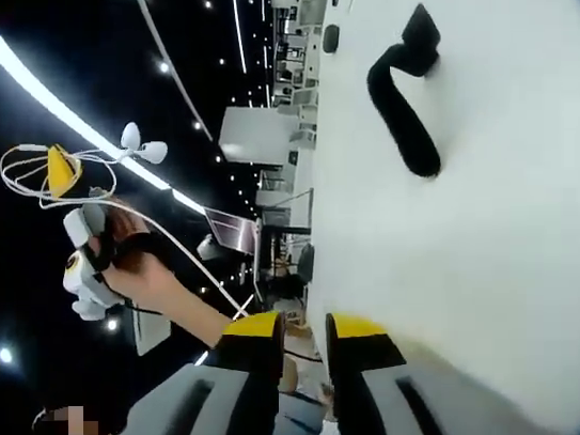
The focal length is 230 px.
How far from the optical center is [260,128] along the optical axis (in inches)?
176.11

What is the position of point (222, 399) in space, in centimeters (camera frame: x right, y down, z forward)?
(-1.9, 5.0, 4.5)

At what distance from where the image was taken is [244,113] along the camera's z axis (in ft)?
14.860

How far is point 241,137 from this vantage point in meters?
4.555

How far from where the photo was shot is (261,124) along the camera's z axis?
4.465 m

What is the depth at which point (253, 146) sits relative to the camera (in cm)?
461.5

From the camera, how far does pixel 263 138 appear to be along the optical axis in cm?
449.2

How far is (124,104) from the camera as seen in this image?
6.242ft

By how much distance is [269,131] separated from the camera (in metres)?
4.443

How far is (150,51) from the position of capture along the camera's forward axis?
6.200 ft

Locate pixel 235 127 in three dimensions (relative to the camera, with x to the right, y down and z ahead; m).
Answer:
(-1.204, -1.949, 4.553)
